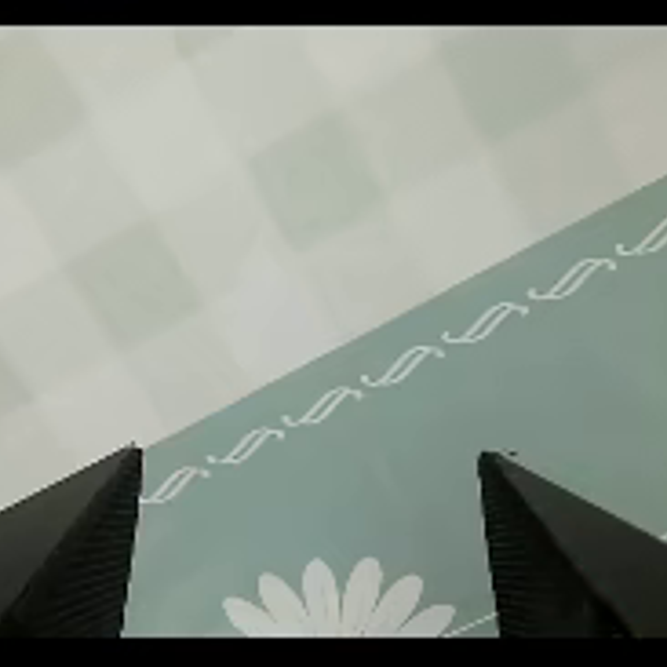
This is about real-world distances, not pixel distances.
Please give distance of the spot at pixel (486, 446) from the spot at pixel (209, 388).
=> 112 millimeters
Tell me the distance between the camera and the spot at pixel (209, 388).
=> 342 millimeters
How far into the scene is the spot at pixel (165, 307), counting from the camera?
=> 334 millimeters
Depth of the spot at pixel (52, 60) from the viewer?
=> 311 millimeters
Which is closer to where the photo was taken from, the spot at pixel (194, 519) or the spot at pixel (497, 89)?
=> The spot at pixel (497, 89)
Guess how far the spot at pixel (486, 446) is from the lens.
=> 346 millimeters
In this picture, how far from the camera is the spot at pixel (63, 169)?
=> 321 millimeters
